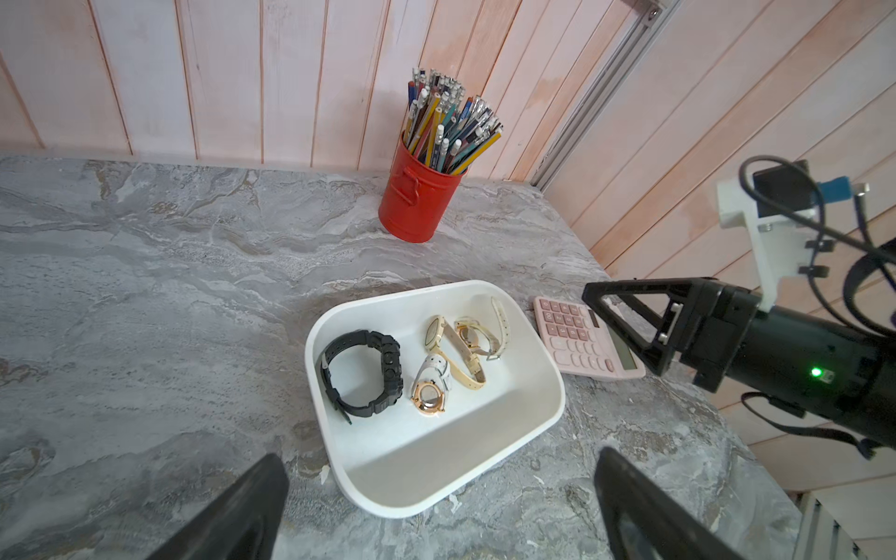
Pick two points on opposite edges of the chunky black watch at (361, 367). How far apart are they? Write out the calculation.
Real size ≈ 7.6 cm
Opposite edges: (352, 332), (374, 413)
Size in pixels = sqrt((374 - 352)^2 + (413 - 332)^2) = 84 px
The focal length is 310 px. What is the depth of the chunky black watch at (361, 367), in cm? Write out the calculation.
Distance from the camera = focal length * real size / size in pixels = 310 * 7.6 / 84 = 28.0 cm
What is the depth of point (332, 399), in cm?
26.6
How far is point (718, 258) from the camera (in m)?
0.561
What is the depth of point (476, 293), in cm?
36.9
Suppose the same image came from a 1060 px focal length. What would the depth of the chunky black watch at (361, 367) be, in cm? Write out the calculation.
Distance from the camera = focal length * real size / size in pixels = 1060 * 7.6 / 84 = 95.9 cm
